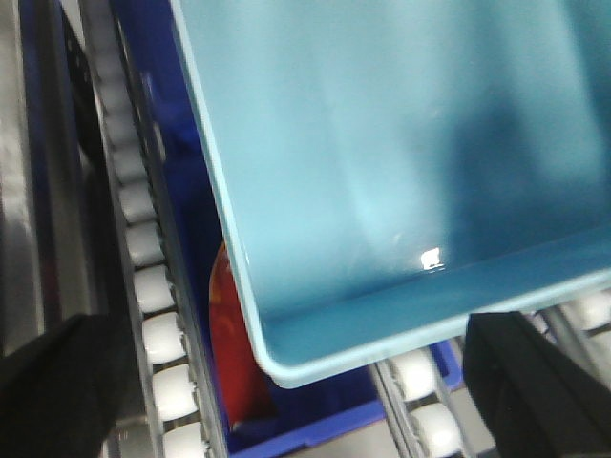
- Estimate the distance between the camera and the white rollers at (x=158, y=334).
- 31 cm.
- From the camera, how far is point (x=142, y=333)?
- 31 cm.
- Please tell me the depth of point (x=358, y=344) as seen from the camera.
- 20 cm.
